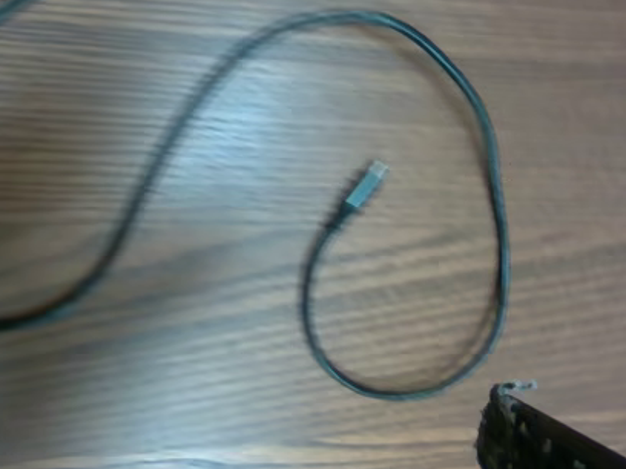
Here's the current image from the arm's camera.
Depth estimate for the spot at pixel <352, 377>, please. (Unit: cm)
approx. 28.7 cm
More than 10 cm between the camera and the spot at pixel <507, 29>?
yes
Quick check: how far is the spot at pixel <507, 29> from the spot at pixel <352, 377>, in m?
approx. 0.209 m
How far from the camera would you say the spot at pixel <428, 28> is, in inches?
approx. 10.6 in
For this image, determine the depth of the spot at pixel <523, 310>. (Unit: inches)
approx. 12.6 in
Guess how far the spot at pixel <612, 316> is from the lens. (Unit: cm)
approx. 34.5 cm
